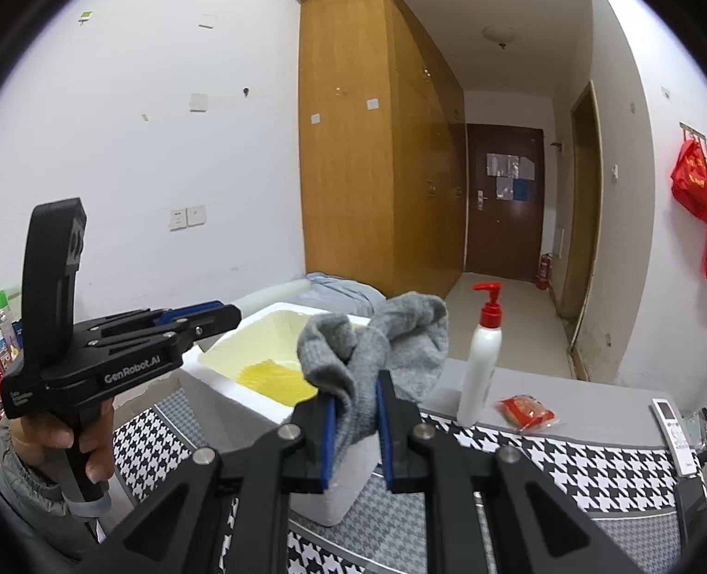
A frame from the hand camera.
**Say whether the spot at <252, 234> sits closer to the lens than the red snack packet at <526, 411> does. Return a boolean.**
false

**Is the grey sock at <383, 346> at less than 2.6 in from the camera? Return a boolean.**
false

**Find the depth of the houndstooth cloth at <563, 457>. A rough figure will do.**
24 cm

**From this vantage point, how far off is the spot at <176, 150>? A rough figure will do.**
90 cm

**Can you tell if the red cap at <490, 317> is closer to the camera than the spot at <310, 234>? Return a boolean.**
true

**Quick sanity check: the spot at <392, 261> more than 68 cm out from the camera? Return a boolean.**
true

